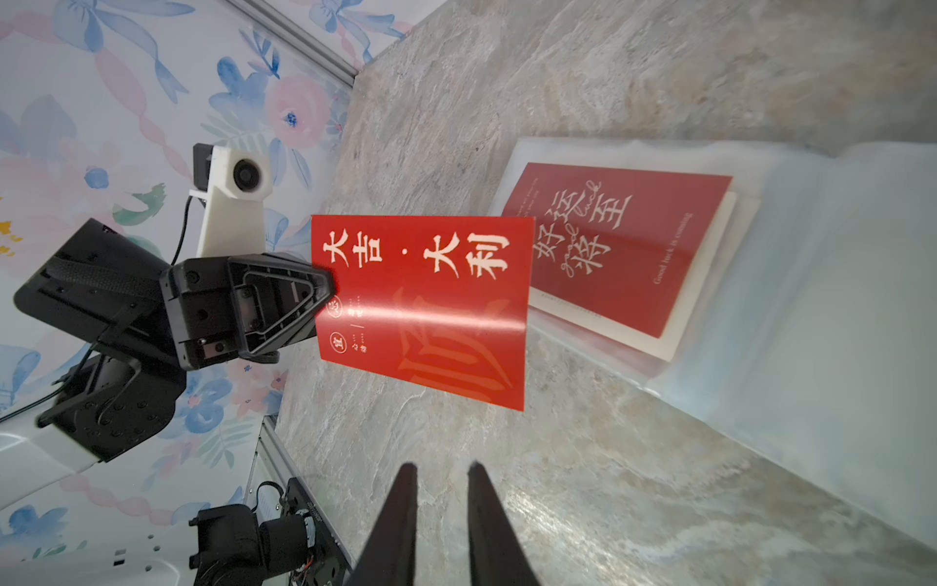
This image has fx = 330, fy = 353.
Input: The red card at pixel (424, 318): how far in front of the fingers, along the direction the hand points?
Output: Around 9.4 cm forward.
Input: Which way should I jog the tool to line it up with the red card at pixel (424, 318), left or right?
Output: left
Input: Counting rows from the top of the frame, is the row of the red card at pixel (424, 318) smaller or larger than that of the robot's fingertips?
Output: The row number is smaller for the red card at pixel (424, 318).
